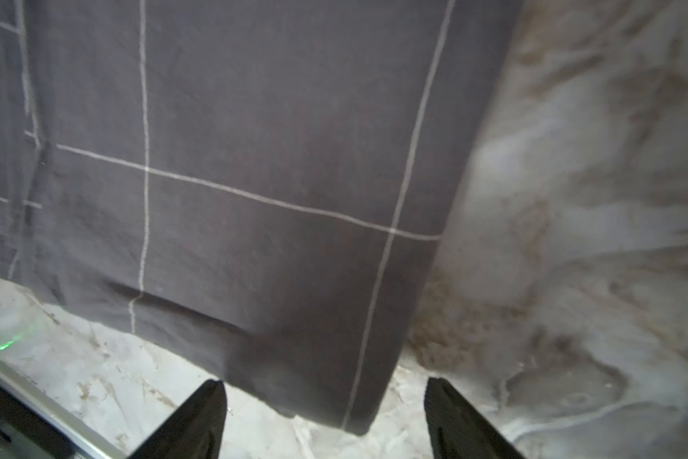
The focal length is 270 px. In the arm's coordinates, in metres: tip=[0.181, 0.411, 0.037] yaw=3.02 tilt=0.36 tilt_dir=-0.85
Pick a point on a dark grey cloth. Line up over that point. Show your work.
Dark grey cloth: at (202, 179)
Going straight down, the gripper lands at: (341, 358)
Offset right in the image ≈ -0.043 m
Offset up in the image ≈ 0.068 m
Image right, in the arm's axes = (cos(yaw), sin(yaw)) = (cos(3.02), sin(3.02)) = (-0.993, 0.121)
Image up, in the arm's axes = (-sin(yaw), cos(yaw)) = (-0.121, -0.993)
Move = offset right · image right + offset up · image up = -0.043 · (-0.993, 0.121) + 0.068 · (-0.121, -0.993) = (0.034, -0.073) m
Target = tip + move = (0.181, 0.411) + (0.034, -0.073) = (0.215, 0.338) m
Distance to move = √(0.034² + (-0.073)²) = 0.081 m
Already lined up (within 0.02 m)? 0.081 ≥ 0.02, so no
